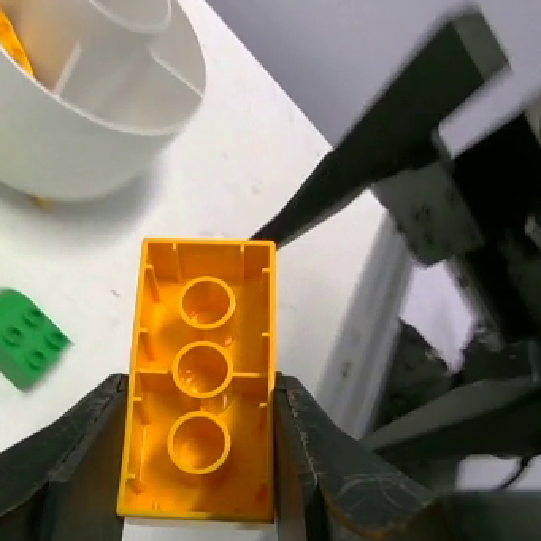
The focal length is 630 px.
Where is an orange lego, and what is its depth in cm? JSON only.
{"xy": [202, 346], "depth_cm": 14.0}
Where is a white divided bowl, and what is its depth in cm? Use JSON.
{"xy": [107, 37], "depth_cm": 30.8}
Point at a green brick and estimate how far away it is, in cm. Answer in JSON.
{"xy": [11, 333], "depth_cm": 31.3}
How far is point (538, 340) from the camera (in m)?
0.208
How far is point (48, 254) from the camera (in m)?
0.367
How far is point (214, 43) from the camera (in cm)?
56.5
